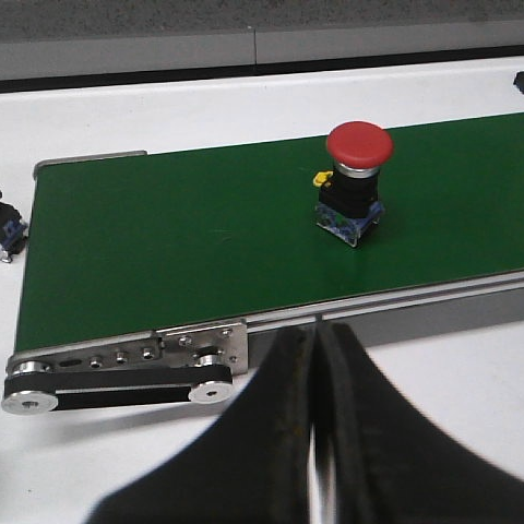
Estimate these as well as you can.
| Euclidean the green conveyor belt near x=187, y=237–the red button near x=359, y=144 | 132 millimeters |
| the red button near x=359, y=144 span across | 37 millimeters |
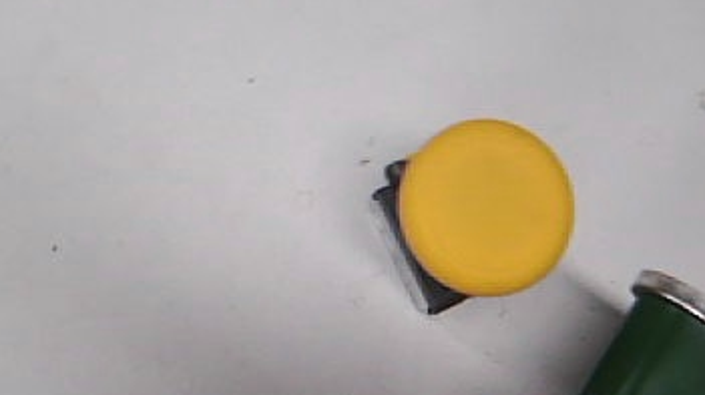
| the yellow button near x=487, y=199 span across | 38 millimeters |
